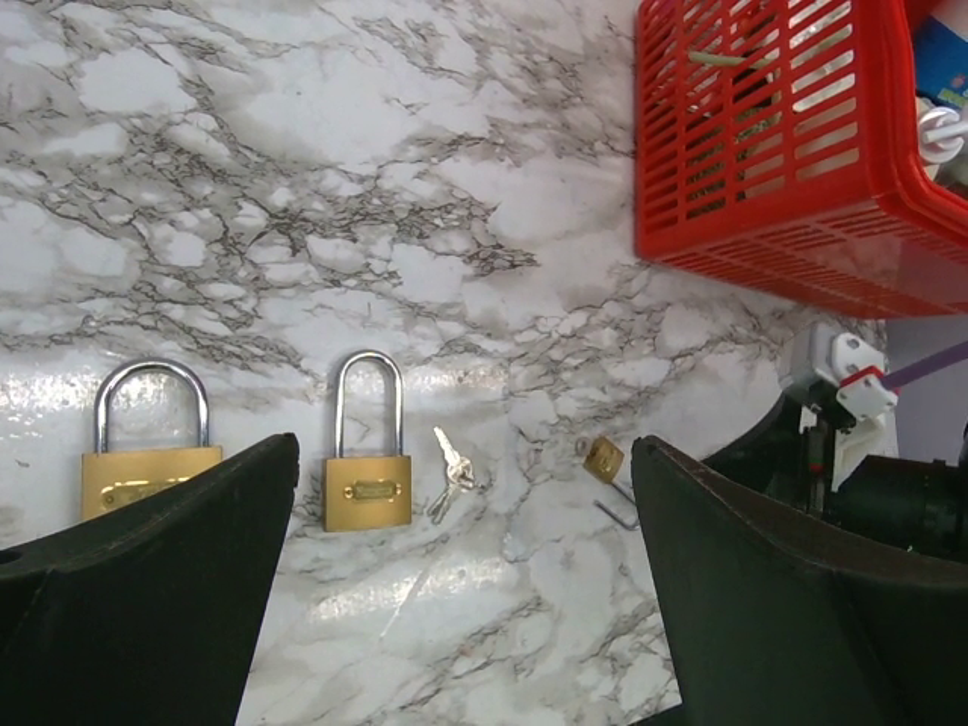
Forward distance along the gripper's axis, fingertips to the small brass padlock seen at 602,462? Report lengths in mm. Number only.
168
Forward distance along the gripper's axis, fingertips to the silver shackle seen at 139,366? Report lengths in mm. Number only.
128
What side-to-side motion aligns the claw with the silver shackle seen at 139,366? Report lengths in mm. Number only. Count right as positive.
-186
